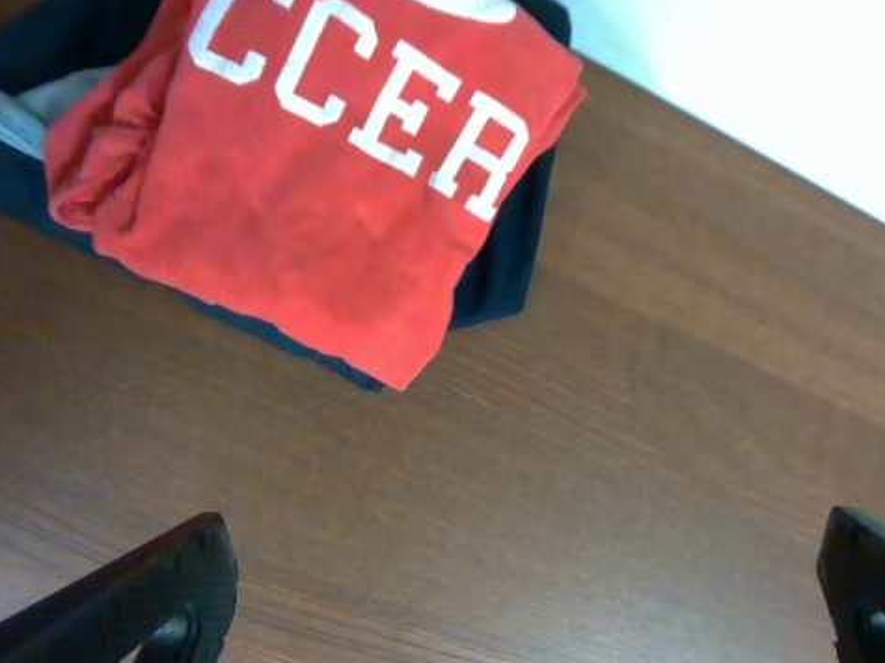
Prompt: fingers to the grey cloth located at (15, 120) how far
Response: 13 inches

Prompt: What is the remaining forward travel for the fingers to reach the navy garment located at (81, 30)?
Response: 11 inches

Prompt: Tell me whether the red cloth located at (222, 189) is left or right of the end effector.
Response: left

Prompt: How deep is the red cloth located at (222, 189) relative to the fingertips, in the gripper's pointing direction?
Response: 7 inches

Prompt: is the navy garment more right than the gripper fingers
Yes or no?
Response: no

